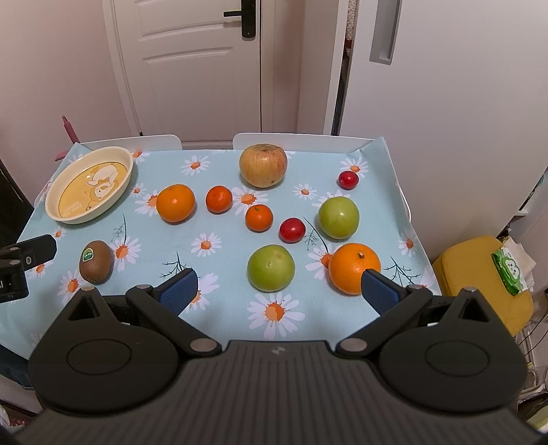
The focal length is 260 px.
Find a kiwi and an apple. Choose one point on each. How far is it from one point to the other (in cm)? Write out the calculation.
Kiwi: pixel (98, 257), depth ≈ 26.9 cm
Apple: pixel (271, 266), depth ≈ 26.6 cm
Offset across the image ≈ 22.7 cm
Depth offset = 26.9 - 26.6 = 0.3 cm
Straight-line distance = √(offset across the image² + depth offset²) = √(22.7² + 0.3²) = 22.7 cm
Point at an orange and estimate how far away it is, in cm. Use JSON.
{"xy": [349, 262], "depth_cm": 26.8}
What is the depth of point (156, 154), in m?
0.466
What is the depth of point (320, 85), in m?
0.559
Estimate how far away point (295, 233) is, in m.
0.325
